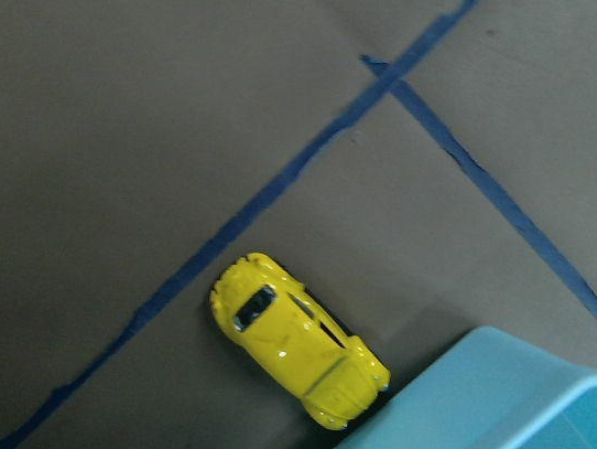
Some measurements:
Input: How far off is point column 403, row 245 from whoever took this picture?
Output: Around 11.3 inches.
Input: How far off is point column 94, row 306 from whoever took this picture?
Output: Around 11.0 inches.
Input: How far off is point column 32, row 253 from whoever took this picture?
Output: Around 10.9 inches.
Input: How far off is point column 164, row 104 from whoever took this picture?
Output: Around 10.7 inches.
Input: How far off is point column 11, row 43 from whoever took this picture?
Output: Around 10.5 inches.
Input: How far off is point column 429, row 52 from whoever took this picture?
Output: Around 10.9 inches.
